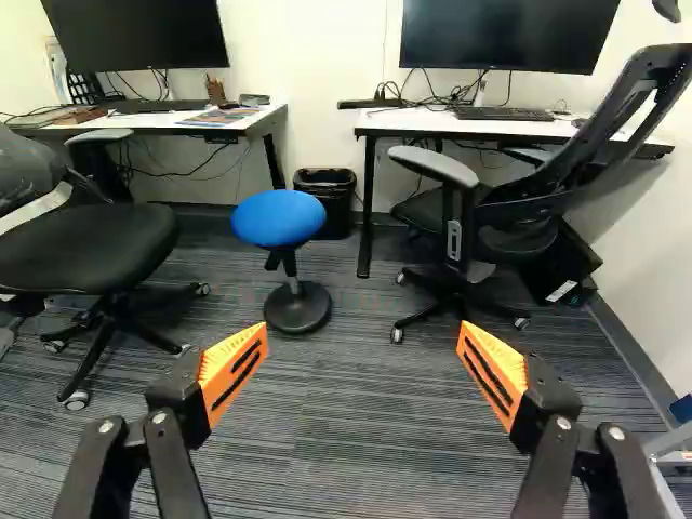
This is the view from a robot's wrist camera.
- Point (x=428, y=92) is further than point (x=96, y=209) by how much (feet)? Format: JSON
- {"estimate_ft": 1.5}
- Point (x=309, y=256) is further than point (x=346, y=304) by how much (feet)? Format: JSON
- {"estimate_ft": 1.0}
- distance camera point (x=284, y=60)
Give it in feet. Format: JSON
- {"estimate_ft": 4.4}
- what depth is point (x=403, y=110) at
Give it in feet. Format: JSON
- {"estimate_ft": 4.1}
- Let me know the depth of point (x=136, y=75). Give it in feet. Format: JSON
- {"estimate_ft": 4.6}
- Work out how far point (x=96, y=209) is from point (x=309, y=256). Give it in feet. Format: JSON
- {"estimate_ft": 3.2}
